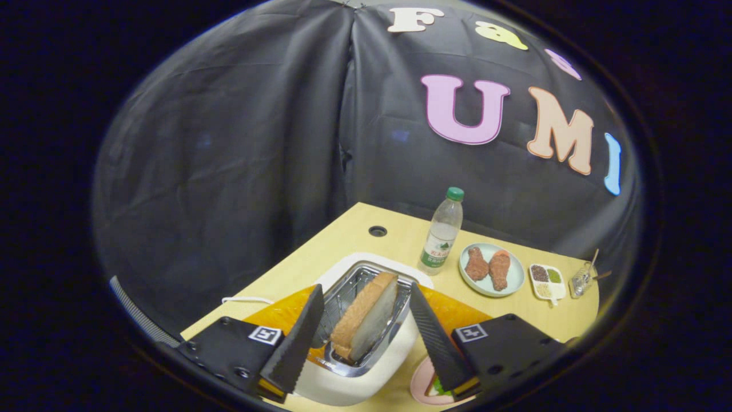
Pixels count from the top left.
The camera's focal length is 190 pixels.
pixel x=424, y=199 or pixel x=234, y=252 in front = pixel x=234, y=252
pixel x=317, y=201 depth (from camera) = 29.2 inches
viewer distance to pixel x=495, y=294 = 12.7 inches
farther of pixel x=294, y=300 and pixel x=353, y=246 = pixel x=353, y=246
